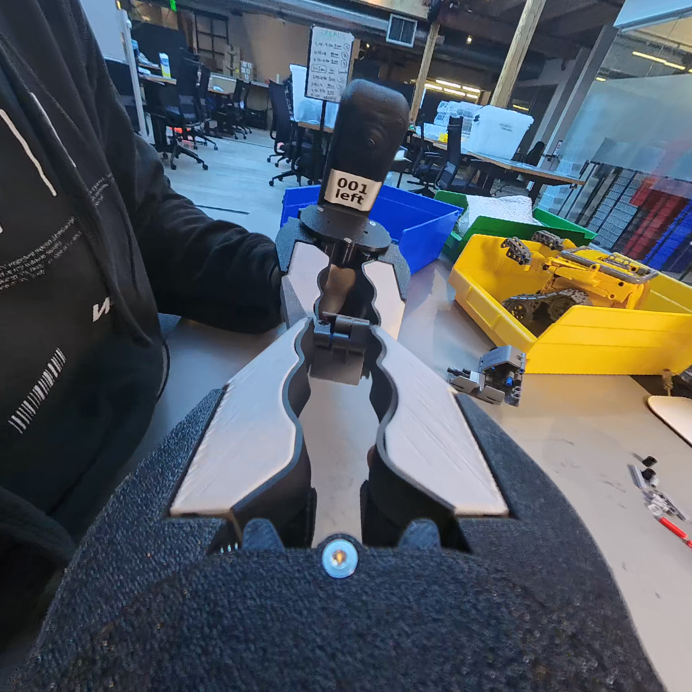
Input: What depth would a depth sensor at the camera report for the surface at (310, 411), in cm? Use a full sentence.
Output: From the viewpoint of this photo, the surface at (310, 411) is 28.1cm away.
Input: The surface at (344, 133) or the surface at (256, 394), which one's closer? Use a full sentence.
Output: Weighing the surface at (256, 394) against the surface at (344, 133) for camera distance, the nearer is the surface at (256, 394).
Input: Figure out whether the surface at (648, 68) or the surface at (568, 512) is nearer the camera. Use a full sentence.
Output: Of the surface at (568, 512) and the surface at (648, 68), the camera is closer to the surface at (568, 512).
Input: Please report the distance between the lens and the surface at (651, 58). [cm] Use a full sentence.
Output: Relative to the camera, the surface at (651, 58) sits at a depth of 418.6cm.
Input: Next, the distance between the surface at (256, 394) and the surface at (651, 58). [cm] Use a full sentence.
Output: In the real scene, the surface at (256, 394) and the surface at (651, 58) are separated by 678.5cm, point to point.
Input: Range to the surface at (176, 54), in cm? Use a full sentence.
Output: The camera sees the surface at (176, 54) at a depth of 365.0cm.
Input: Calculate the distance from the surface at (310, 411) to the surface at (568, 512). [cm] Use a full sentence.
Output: Measured in 3D, the distance from the surface at (310, 411) to the surface at (568, 512) is 23.3cm.
